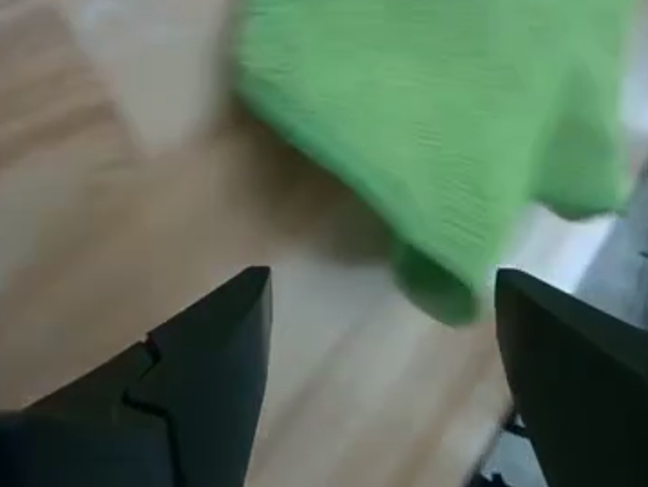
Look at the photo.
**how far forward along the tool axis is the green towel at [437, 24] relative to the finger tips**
about 44 mm

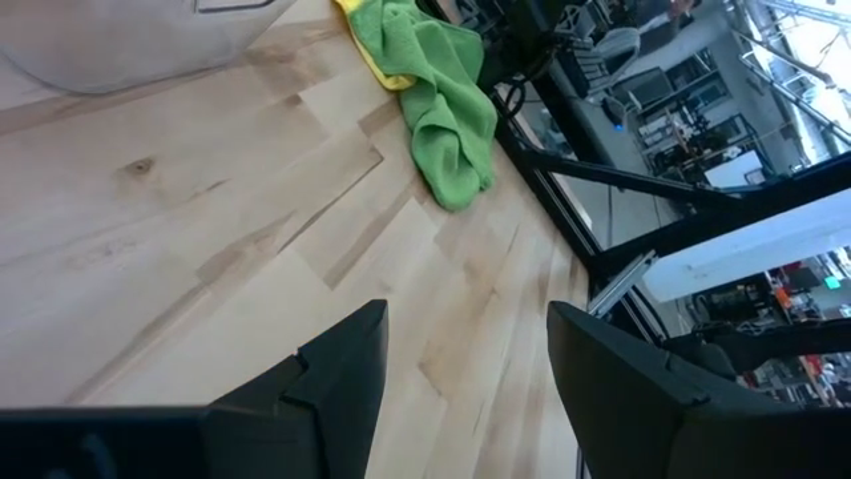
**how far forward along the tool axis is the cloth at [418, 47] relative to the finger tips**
about 413 mm

